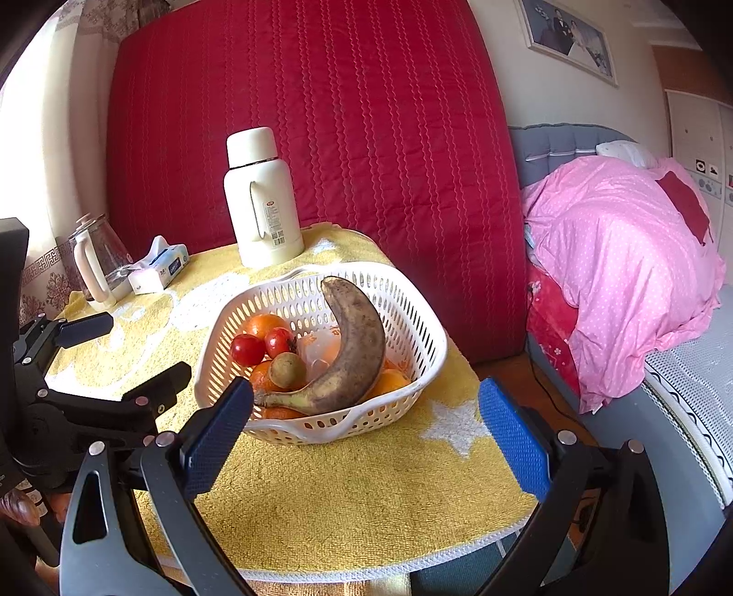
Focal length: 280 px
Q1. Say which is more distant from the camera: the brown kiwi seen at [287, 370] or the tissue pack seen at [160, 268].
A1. The tissue pack is farther.

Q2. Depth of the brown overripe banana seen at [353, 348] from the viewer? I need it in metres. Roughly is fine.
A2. Roughly 0.18 m.

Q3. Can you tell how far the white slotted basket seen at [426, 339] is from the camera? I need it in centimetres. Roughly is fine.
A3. That's 19 cm.

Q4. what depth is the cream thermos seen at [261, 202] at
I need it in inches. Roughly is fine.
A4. Estimated at 17 in.

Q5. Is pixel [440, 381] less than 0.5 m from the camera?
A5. Yes

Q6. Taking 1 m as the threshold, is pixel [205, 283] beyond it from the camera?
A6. No

